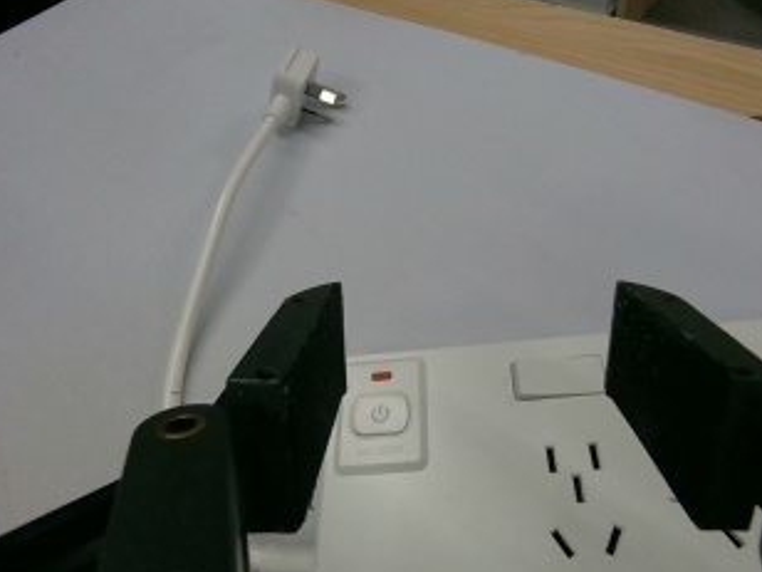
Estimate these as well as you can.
- What's the grasp width for the power button @ [379, 412]?
[A] 3.7 centimeters [B] 1.7 centimeters
- B
- I need to know which is nearer the camera, the white power strip or the plug.
[A] the plug [B] the white power strip
- B
- Based on this photo, what's the distance between the plug @ [300, 97] and the white power strip @ [533, 503]?
[A] 23.9 centimeters [B] 51.9 centimeters
- A
